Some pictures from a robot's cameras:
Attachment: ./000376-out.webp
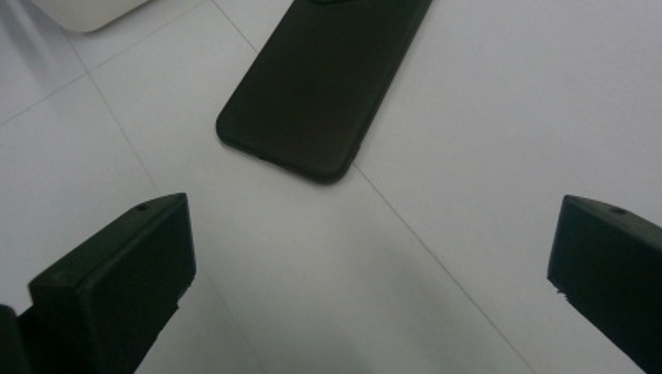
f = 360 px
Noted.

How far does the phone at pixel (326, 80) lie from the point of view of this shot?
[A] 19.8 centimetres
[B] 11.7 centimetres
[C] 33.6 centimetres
A
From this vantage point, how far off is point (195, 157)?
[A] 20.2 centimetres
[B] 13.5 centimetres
A
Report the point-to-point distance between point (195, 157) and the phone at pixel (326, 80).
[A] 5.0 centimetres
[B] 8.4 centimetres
B
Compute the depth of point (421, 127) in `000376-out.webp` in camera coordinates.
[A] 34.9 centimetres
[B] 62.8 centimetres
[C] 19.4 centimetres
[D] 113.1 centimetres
C
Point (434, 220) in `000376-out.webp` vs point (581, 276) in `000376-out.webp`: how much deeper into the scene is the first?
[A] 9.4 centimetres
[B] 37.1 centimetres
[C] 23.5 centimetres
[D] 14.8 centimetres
A
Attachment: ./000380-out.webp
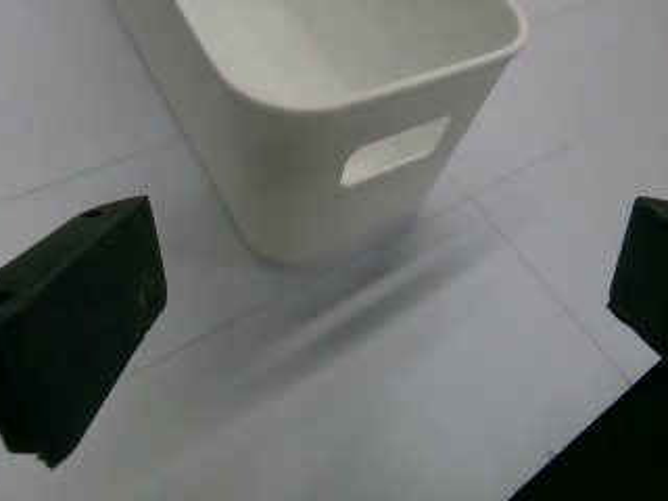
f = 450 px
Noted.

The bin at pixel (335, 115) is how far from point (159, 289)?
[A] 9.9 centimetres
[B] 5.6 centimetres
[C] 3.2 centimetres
B
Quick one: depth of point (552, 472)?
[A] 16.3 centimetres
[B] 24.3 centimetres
A
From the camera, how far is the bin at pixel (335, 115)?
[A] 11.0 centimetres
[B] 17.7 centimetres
A
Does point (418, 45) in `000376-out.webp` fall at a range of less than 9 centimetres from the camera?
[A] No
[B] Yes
A
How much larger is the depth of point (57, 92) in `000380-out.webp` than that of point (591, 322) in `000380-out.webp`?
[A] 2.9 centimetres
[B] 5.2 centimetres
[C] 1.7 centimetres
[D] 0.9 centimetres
A
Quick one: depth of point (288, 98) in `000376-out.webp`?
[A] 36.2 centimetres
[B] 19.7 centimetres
B
